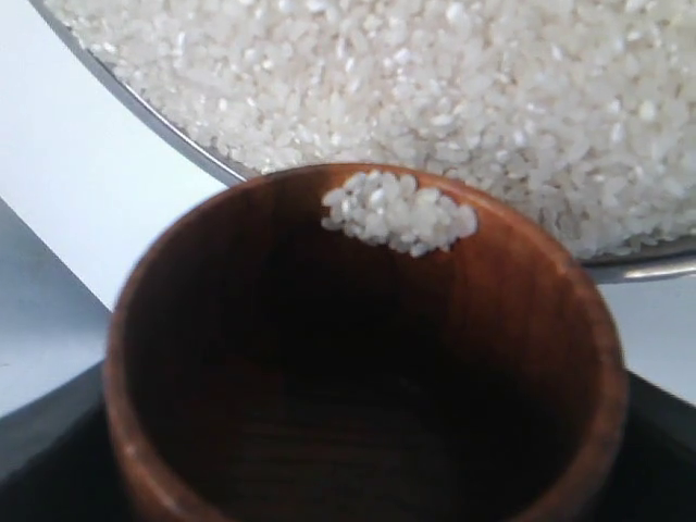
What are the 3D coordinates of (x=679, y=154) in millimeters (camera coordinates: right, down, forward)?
(68, -16, 110)

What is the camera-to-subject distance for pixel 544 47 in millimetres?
110

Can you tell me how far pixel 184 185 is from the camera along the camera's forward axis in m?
0.249

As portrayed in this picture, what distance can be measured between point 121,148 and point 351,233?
176 millimetres

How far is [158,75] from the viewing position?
0.489ft

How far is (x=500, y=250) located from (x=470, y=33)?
0.047 metres

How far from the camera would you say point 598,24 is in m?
0.103

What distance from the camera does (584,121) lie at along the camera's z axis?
11.4 centimetres

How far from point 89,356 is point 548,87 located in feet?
1.969

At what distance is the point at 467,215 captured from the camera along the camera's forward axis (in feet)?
0.340

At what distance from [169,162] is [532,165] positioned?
6.65 inches

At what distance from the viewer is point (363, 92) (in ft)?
0.423

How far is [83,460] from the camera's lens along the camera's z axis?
74mm

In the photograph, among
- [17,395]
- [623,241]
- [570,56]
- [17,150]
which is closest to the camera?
[570,56]

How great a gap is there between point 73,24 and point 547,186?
132mm

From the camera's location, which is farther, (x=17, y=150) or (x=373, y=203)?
(x=17, y=150)

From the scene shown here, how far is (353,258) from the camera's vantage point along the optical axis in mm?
115

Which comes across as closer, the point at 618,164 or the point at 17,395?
the point at 618,164

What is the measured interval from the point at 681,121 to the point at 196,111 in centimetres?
11.9

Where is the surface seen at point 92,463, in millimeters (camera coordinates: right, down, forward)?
(-36, 32, 76)

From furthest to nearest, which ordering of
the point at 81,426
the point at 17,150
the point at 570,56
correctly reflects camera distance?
the point at 17,150, the point at 570,56, the point at 81,426

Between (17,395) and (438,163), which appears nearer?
(438,163)

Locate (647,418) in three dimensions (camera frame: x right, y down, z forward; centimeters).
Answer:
(4.2, 2.5, 7.5)
